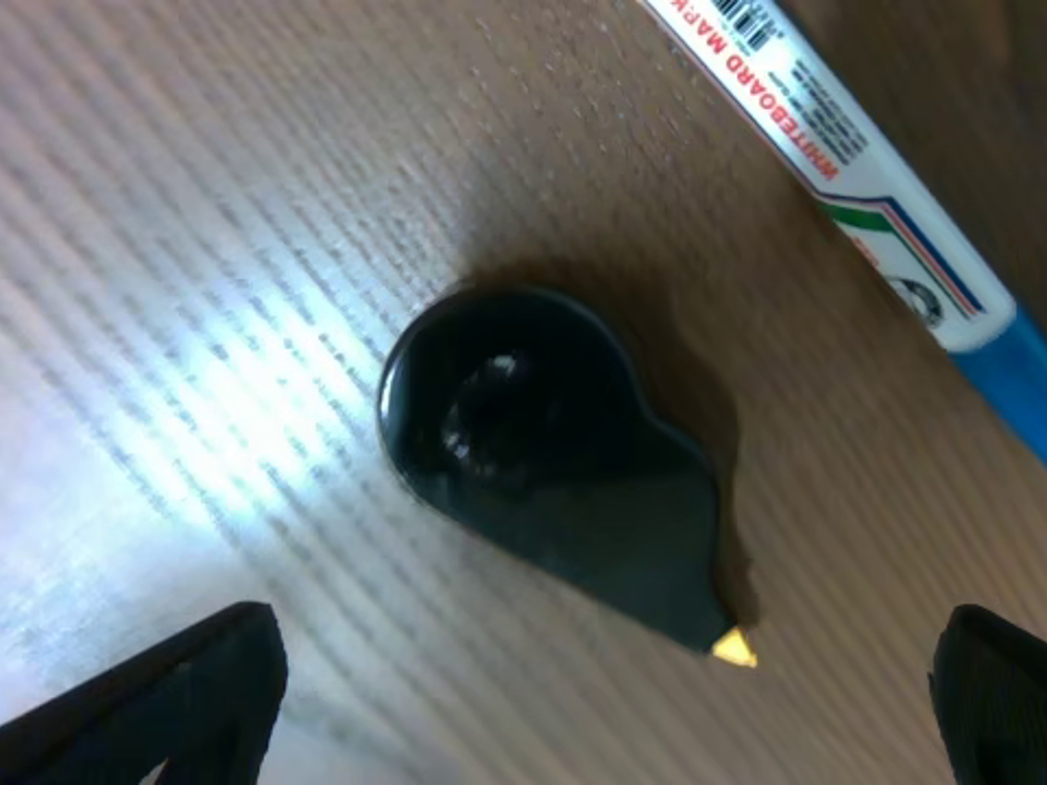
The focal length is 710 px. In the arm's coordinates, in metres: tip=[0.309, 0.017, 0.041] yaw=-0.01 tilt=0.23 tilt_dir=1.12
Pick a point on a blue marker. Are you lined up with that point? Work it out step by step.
Blue marker: pixel (740, 40)
Spot straight below the gripper: (578, 525)
Error right in the image ≈ 0.026 m
Error up in the image ≈ 0.084 m
Image right, in the arm's axes = (cos(yaw), sin(yaw)) = (cos(-0.01), sin(-0.01)) = (1.000, -0.010)
Image up, in the arm's axes = (-sin(yaw), cos(yaw)) = (0.010, 1.000)
Move = error right × image right + error up × image up = 0.026 × (1.000, -0.010) + 0.084 × (0.010, 1.000) = (0.027, 0.084) m
Goal = tip + move = (0.309, 0.017) + (0.027, 0.084) = (0.336, 0.101) m
Distance to move = √(0.027² + 0.084²) = 0.088 m
Lined up (within 0.02 m)? 0.088 ≥ 0.02, so no
